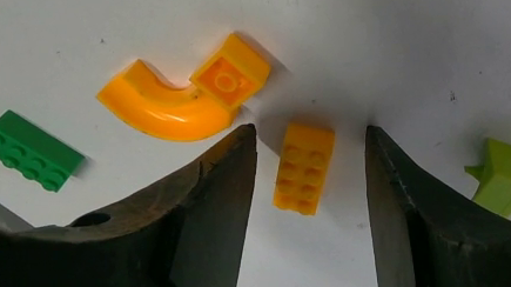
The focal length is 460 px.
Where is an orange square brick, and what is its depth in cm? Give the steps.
Pixel: (309, 145)
Edge pixels: (280, 164), (326, 174)
Apparent span = √((326 − 280)² + (174 − 164)²) = 47 px
Physical span ≈ 1.5 cm
Distance from the camera = focal length × physical span ÷ apparent span = 460 × 1.5 ÷ 47 = 14.7 cm
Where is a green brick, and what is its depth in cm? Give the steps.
Pixel: (25, 148)
Edge pixels: (20, 170), (44, 131)
Apparent span = √((44 − 20)² + (170 − 131)²) = 46 px
Physical span ≈ 1.7 cm
Distance from the camera = focal length × physical span ÷ apparent span = 460 × 1.7 ÷ 46 = 17.0 cm
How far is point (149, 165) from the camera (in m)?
0.173
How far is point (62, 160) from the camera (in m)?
0.171
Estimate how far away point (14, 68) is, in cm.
15.5
